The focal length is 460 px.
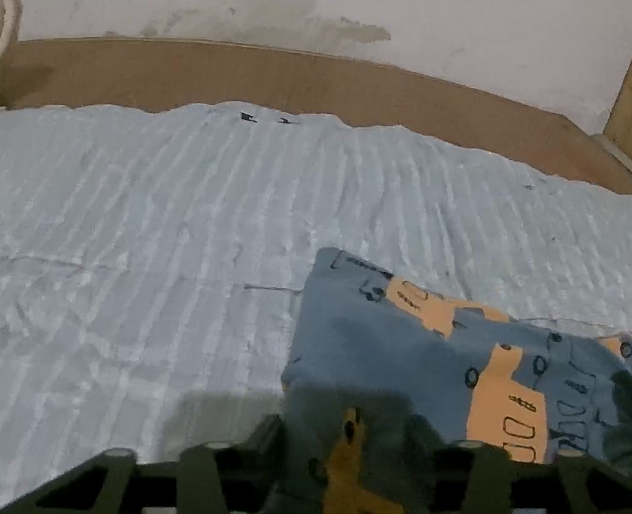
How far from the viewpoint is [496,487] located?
75 mm

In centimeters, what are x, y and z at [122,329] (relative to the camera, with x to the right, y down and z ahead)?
(-10.5, 3.7, 23.0)

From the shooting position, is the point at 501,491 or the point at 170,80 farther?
the point at 170,80

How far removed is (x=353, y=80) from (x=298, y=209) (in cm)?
70.4

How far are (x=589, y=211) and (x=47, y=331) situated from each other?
0.510 m

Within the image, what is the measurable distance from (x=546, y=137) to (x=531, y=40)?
399mm

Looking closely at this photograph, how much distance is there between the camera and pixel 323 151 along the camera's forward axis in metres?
0.450

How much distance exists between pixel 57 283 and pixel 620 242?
502 millimetres

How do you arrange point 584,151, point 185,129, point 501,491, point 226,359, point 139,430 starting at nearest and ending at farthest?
point 501,491 < point 139,430 < point 226,359 < point 185,129 < point 584,151

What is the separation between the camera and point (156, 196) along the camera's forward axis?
0.346m

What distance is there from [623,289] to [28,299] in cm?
45.4

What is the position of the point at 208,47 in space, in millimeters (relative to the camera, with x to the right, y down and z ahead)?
(-277, -534, 1057)

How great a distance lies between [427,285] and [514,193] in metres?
0.200

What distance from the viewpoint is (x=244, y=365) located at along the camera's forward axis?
0.731 feet

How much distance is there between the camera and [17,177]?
0.349m

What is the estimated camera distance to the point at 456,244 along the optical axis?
349mm

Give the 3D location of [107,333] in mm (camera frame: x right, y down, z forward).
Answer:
(-113, 38, 227)

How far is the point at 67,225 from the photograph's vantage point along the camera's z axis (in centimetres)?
30.3

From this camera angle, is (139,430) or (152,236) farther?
(152,236)

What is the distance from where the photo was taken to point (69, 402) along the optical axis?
0.185 meters

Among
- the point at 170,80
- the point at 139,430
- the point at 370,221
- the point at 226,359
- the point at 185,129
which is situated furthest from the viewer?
the point at 170,80

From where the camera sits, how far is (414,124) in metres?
0.767
